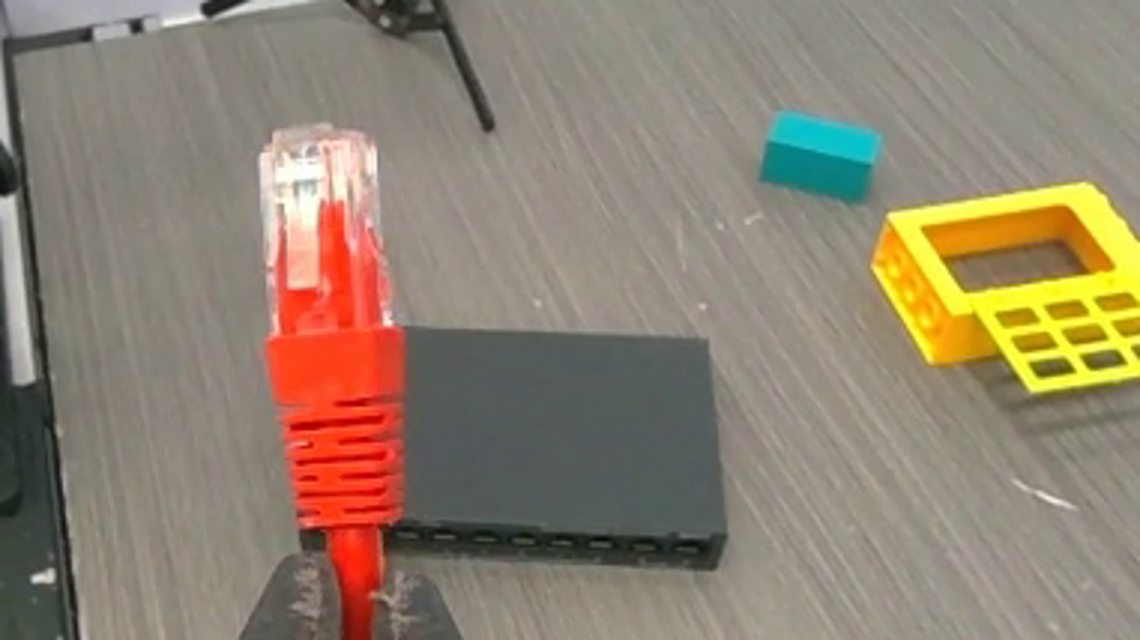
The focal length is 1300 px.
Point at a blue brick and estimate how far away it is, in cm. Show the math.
Location: (821, 154)
Opposite edges: (768, 145), (871, 168)
Size in pixels = √((871 - 768)² + (168 - 145)²) = 106 px
Physical size ≈ 4.7 cm
Distance = focal length × physical size / size in pixels = 1300 × 4.7 / 106 = 57.6 cm
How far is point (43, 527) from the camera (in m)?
0.506
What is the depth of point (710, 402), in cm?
50.3
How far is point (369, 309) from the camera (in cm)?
13.5
